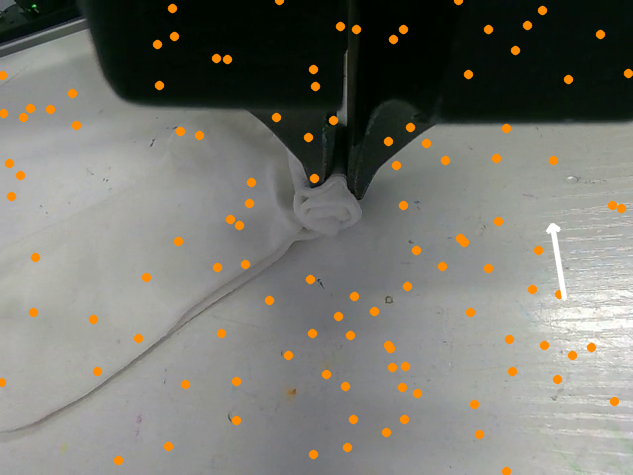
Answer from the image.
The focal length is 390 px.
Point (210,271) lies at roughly 16 centimeters from the camera.
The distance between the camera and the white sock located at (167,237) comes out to 18 centimeters.
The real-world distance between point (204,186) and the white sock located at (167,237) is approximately 3 centimeters.
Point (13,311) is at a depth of 18 centimeters.
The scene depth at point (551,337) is 11 centimeters.
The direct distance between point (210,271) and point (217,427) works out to 6 centimeters.
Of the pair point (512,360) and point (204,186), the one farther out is point (204,186).
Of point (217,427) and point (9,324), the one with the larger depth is point (9,324).
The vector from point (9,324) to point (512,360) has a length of 21 centimeters.
